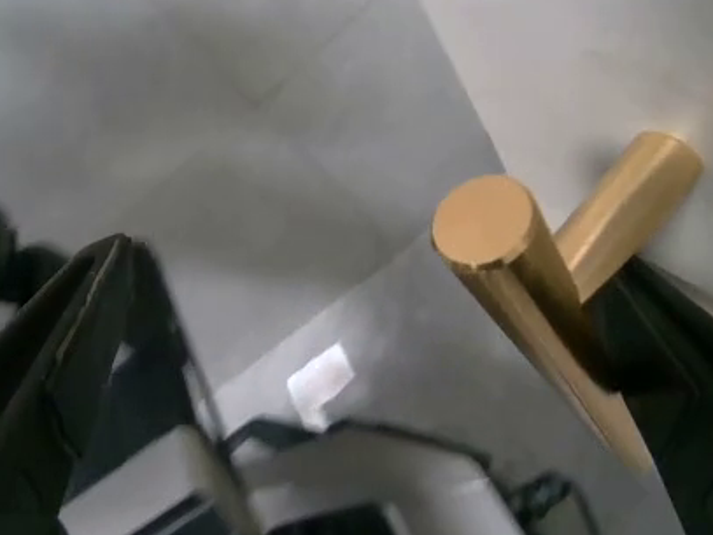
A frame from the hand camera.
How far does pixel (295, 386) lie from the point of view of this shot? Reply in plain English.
Roughly 99.9cm from the viewpoint.
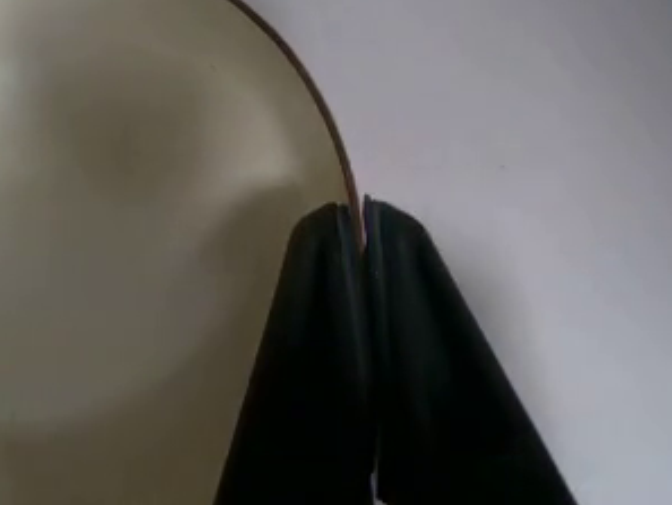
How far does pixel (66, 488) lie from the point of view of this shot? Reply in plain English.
Roughly 14.7cm from the viewpoint.
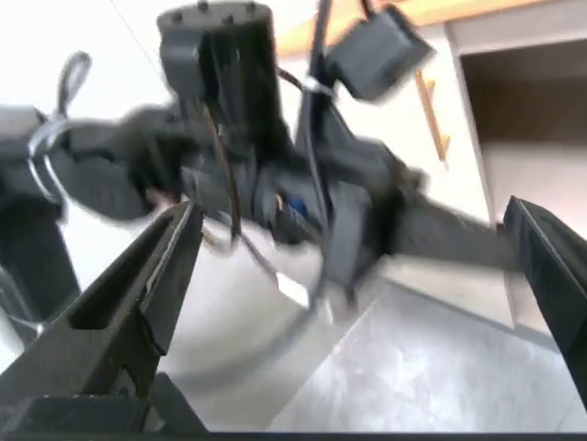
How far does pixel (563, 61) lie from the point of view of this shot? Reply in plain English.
Roughly 81.5cm from the viewpoint.
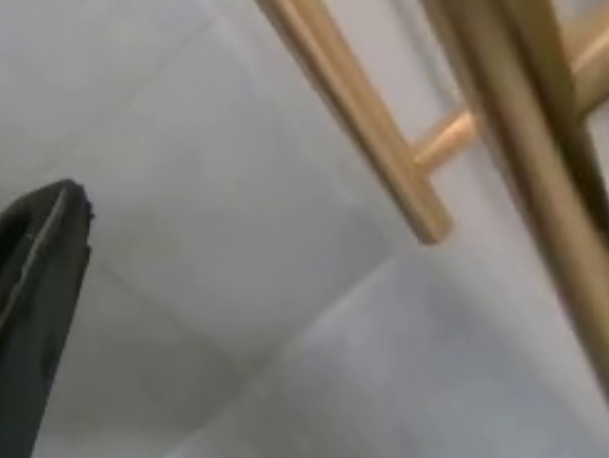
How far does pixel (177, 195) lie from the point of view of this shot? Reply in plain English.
Roughly 69.9cm from the viewpoint.
